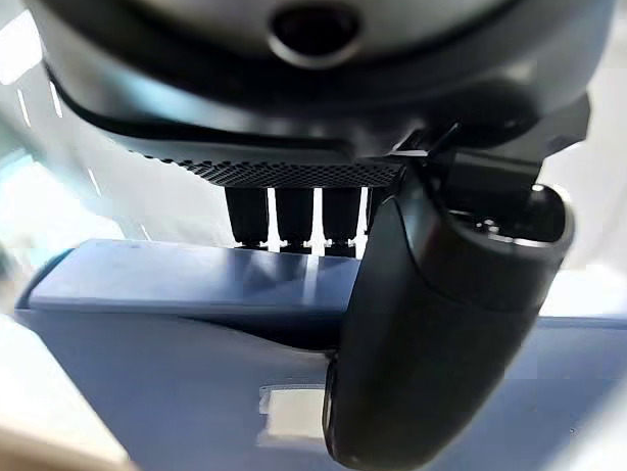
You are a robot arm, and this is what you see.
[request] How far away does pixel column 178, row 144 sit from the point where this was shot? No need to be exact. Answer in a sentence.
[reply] Pixel column 178, row 144 appears at a camera distance of 0.07 m.
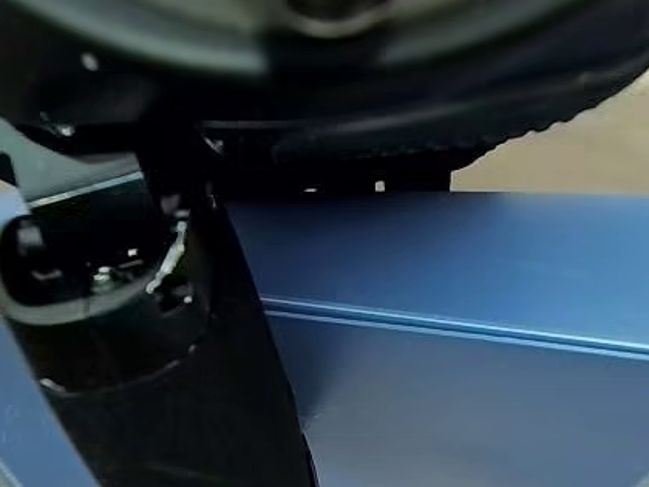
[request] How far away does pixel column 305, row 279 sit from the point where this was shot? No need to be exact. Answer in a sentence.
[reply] Pixel column 305, row 279 appears at a camera distance of 0.08 m.
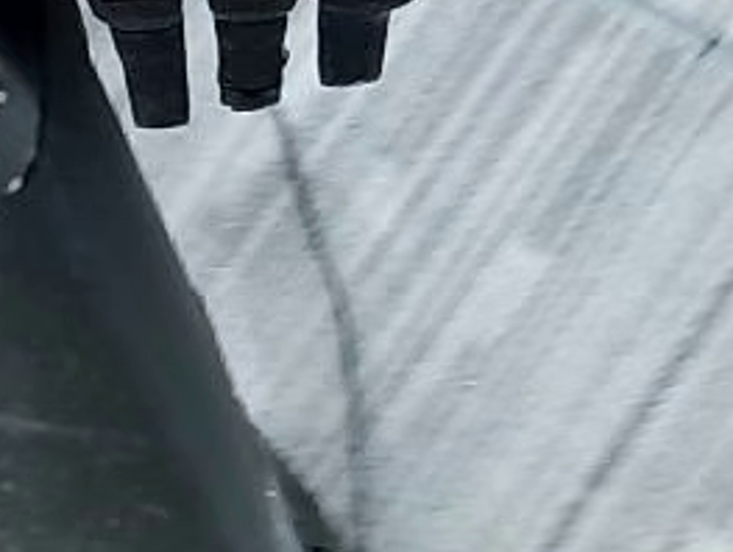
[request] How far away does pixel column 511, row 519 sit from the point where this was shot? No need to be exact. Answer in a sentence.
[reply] Pixel column 511, row 519 appears at a camera distance of 0.60 m.
